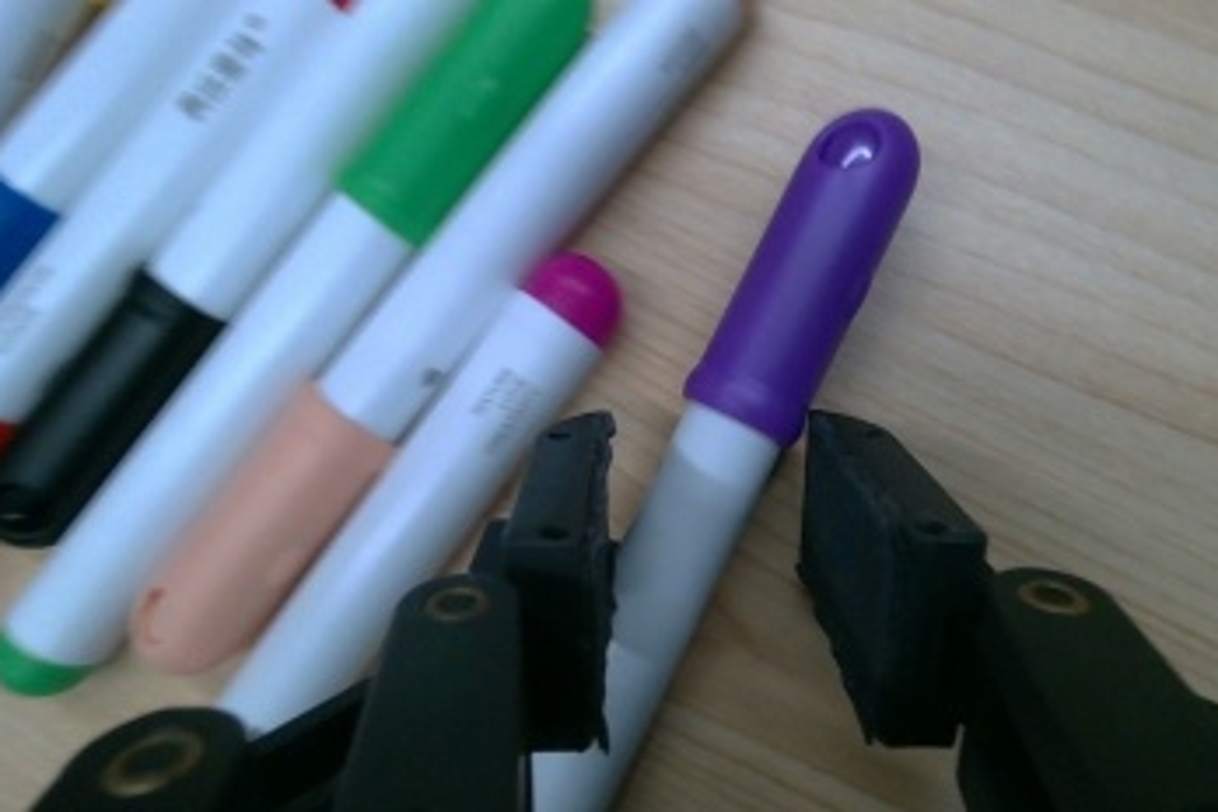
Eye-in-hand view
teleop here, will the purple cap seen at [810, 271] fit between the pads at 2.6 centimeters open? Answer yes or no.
yes
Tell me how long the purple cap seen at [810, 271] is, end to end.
Around 4 centimeters, longest side.
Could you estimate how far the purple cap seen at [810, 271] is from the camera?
10 centimeters, roughly.
